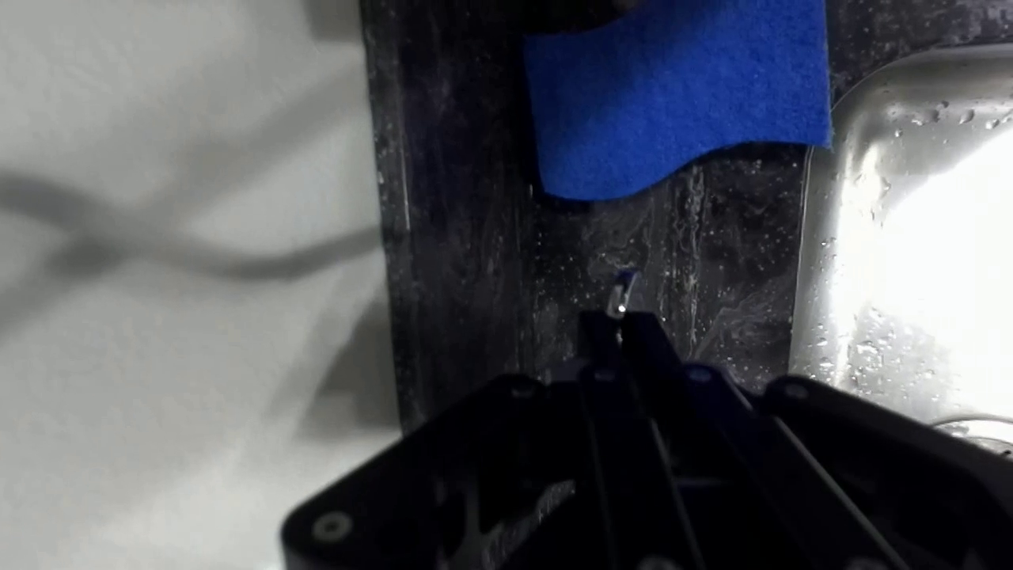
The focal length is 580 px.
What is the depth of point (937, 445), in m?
0.103
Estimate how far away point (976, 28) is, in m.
0.200
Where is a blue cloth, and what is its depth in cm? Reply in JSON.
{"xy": [691, 80], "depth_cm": 22.0}
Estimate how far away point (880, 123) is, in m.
0.320
